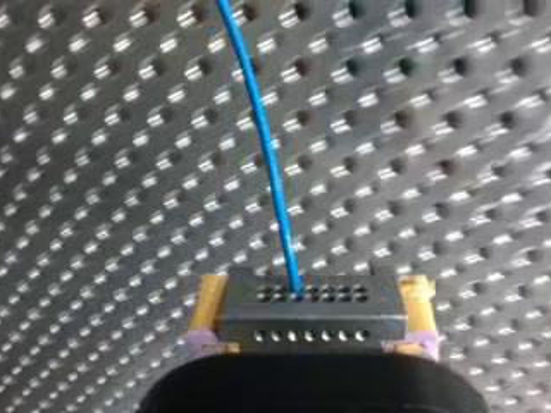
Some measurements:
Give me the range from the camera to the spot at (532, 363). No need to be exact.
Close to 25 centimeters.
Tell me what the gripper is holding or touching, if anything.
The gripper appears to be holding a dark grey block with rows of small holes, with a blue wire in it.
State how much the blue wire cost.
I can't tell the blue wire's price from a photo.
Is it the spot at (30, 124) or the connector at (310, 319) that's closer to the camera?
The connector at (310, 319) is nearer the lens.
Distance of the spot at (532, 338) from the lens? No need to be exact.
Maybe 24 centimeters.
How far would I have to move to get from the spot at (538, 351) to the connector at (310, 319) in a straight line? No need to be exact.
roughly 19 centimeters
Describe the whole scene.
A dark grey block with rows of small holes sits between two yellowish gripper fingers at the bottom of the view, with a black rounded part in front. A blue wire runs from the top of the photo down to the block. Behind it is a grey metallic surface covered in a regular pattern of holes or dimples.
